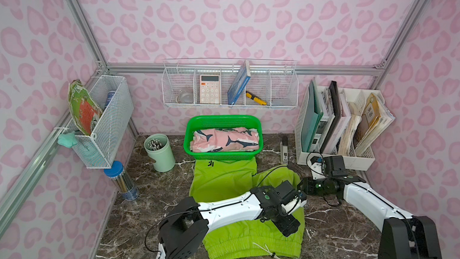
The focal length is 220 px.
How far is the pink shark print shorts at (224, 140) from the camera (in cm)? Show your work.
Actual size ≈ 10.6 cm
Endpoints: (224, 128), (225, 151)
Size in pixels = √((225 − 224)² + (151 − 128)²) = 23 px
Distance from the camera = focal length × actual size ÷ size in pixels = 220 × 10.6 ÷ 23 = 101.4 cm
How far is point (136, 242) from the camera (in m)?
0.868
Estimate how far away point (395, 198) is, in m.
0.951
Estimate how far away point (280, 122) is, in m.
1.235
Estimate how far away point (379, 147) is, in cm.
103.7
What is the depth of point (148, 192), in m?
1.006
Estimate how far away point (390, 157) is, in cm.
97.7
